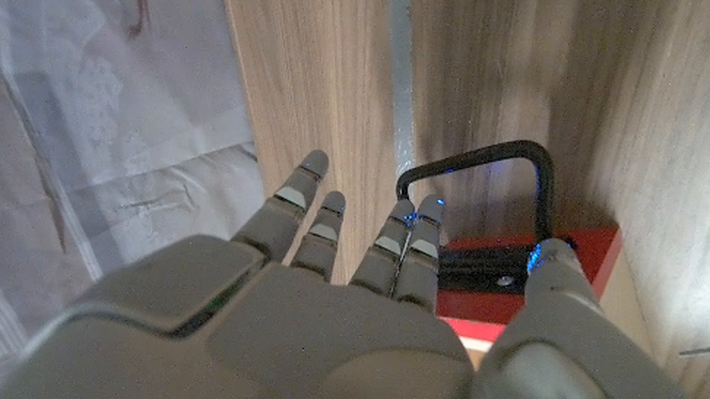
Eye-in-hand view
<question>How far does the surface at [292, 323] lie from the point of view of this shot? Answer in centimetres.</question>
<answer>The distance from the camera to the surface at [292, 323] is 6.6 cm.</answer>
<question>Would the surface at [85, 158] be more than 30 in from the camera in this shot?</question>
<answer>no</answer>
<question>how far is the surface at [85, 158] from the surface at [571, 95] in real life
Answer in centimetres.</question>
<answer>The surface at [571, 95] and the surface at [85, 158] are 41.1 cm apart.</answer>
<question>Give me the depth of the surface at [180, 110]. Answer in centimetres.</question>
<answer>Along the camera's viewing axis, the surface at [180, 110] is 38.5 cm out.</answer>
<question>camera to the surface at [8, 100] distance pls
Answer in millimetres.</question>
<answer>Along the camera's viewing axis, the surface at [8, 100] is 295 mm out.</answer>
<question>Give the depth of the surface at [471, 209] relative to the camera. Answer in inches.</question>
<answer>From the viewpoint of this photo, the surface at [471, 209] is 8.9 in away.</answer>
